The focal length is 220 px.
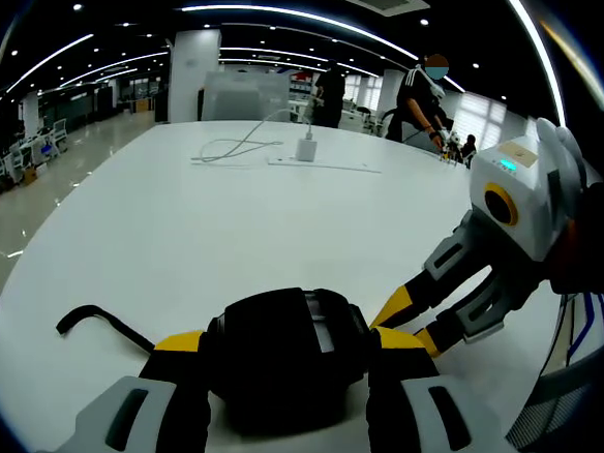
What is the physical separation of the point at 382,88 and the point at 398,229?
6.705m

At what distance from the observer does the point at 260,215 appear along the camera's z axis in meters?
0.294

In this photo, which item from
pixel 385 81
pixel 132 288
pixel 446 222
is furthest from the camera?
pixel 385 81

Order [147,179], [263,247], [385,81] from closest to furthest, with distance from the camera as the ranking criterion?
1. [263,247]
2. [147,179]
3. [385,81]

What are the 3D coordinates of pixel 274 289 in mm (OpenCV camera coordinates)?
(-26, 59, 199)

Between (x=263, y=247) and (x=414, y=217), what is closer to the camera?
(x=263, y=247)

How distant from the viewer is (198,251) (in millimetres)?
218

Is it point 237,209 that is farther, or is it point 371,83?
point 371,83

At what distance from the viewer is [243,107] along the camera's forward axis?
97.4 centimetres

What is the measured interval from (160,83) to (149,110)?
78.8 cm

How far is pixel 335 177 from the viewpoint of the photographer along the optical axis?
46.3cm

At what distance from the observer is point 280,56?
485.1 centimetres

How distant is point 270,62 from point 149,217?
6.624 meters

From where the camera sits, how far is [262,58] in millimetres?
4839

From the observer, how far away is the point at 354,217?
1.087ft

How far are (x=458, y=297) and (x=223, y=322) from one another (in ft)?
0.905

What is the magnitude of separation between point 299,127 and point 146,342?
998 mm

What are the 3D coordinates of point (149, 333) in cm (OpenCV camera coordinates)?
(-12.3, 8.6, 12.9)

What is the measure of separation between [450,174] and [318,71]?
5816mm

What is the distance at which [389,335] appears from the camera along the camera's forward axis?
90 millimetres

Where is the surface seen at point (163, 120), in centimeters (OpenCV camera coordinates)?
(-295.0, -231.8, 362.5)

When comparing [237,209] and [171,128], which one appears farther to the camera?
[171,128]

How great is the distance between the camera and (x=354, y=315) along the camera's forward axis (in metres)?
0.092
